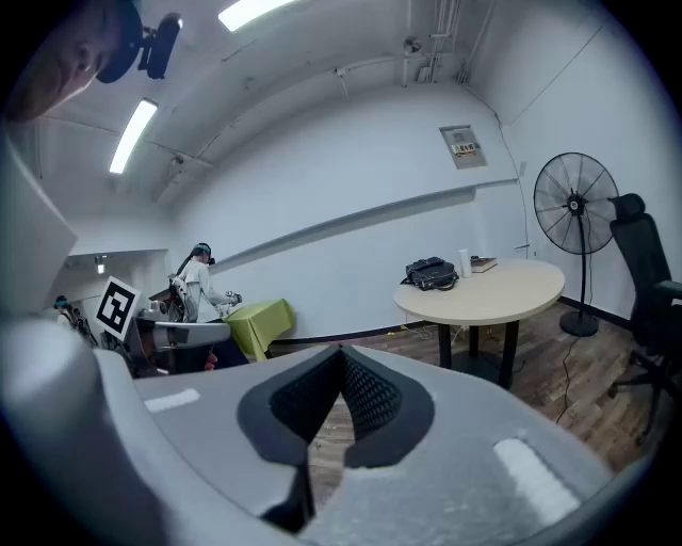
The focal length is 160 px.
Operator: Identify the one closer to the camera: point x=266, y=332 or point x=260, y=137. Answer in a sentence.
Robot: Point x=266, y=332 is closest.
Operator: Based on this photo, what's the distance between point x=375, y=287 and the small framed notice seen at x=463, y=144? In metres, please. Tell me briefly.
Robot: ~1.96 metres
Operator: which one closer to camera, point x=254, y=271 or the small framed notice seen at x=463, y=144? Tell me briefly.
Robot: The small framed notice seen at x=463, y=144, it seems.
Operator: Which is nearest the camera out of point x=403, y=156 and point x=271, y=205? Answer in a sentence.
Robot: Point x=403, y=156 sits closer.
Operator: Is point x=375, y=287 less than 3 metres from the camera? Answer yes or no.
Robot: Yes
Operator: Please compute the straight-line distance between point x=358, y=224 and point x=254, y=271. In metres, please. Tell me briefly.
Robot: Straight line: 1.53 metres.
Operator: How distant is point x=271, y=205 from point x=260, y=137? In metres, please. Tell me briefly.
Robot: approx 1.08 metres
Operator: Let me check the distance from point x=266, y=332 to point x=403, y=156. In metres, please. Tell me briefly.
Robot: Close to 2.29 metres.
